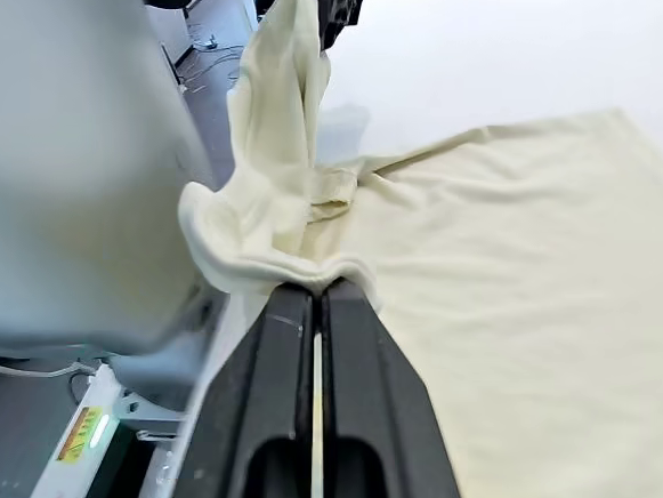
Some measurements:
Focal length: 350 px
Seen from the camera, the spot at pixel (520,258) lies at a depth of 212 millimeters.
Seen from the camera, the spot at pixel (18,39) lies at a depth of 123 millimeters.
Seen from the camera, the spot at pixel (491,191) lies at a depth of 255 millimeters.
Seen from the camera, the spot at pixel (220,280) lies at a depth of 97 millimeters.
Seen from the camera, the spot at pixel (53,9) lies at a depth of 131 millimeters.
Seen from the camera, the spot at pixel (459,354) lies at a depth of 179 millimeters.
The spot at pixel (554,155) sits 267 millimeters from the camera.
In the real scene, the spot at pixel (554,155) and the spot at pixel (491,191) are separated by 60 millimeters, point to point.
